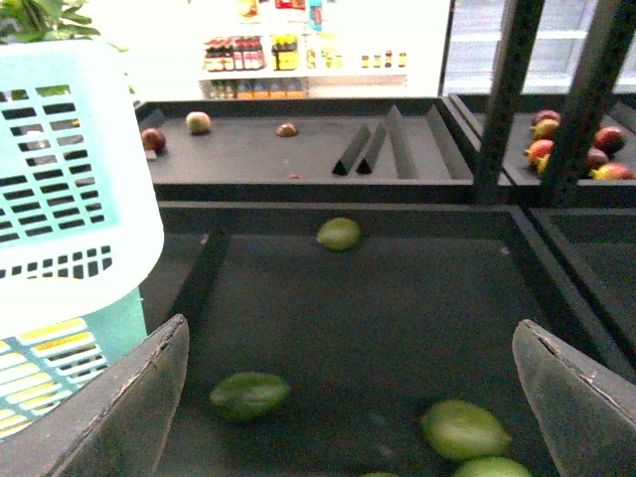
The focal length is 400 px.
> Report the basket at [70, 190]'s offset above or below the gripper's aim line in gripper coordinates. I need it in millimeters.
75 down
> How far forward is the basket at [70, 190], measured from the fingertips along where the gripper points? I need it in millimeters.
276
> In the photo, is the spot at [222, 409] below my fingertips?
yes
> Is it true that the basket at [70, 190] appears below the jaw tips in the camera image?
no
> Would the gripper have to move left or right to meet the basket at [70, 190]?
left
